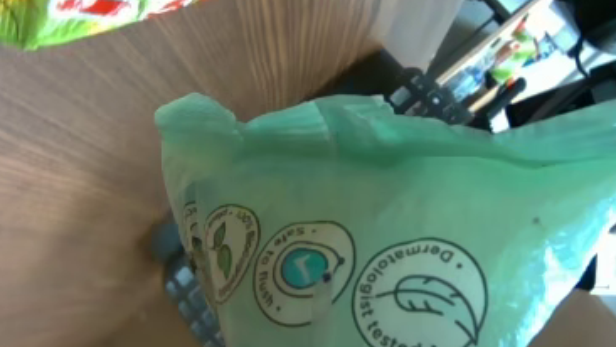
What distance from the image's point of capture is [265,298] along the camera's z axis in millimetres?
77

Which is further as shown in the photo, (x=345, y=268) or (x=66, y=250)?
(x=66, y=250)

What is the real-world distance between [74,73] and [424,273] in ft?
0.698

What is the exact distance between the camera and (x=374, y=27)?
1.591 ft

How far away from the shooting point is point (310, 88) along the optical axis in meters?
0.498

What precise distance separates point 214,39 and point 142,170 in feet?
0.415

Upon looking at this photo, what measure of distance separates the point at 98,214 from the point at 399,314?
36.1 cm

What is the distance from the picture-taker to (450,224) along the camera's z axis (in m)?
0.077

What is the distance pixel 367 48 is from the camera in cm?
52.2

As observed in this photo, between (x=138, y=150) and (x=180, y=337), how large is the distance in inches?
23.37

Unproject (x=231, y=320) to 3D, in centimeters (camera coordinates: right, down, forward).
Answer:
(-1.1, 2.1, 7.8)

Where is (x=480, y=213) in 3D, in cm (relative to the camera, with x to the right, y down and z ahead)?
(2.5, 0.6, 7.7)

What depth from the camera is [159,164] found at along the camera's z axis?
1.294 feet

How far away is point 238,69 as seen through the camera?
35.7 cm

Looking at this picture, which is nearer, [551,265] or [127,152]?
[551,265]

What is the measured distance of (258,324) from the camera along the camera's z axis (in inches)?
2.97

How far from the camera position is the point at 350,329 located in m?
0.071

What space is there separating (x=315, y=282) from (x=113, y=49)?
0.205 meters

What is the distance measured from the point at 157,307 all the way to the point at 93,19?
0.749 metres

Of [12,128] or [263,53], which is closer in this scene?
[12,128]

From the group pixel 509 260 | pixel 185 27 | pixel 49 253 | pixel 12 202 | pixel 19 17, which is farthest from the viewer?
pixel 49 253

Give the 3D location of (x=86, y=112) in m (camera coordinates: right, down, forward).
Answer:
(-0.108, -0.030, 0.274)

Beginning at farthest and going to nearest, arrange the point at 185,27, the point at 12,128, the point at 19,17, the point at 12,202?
1. the point at 12,202
2. the point at 185,27
3. the point at 12,128
4. the point at 19,17
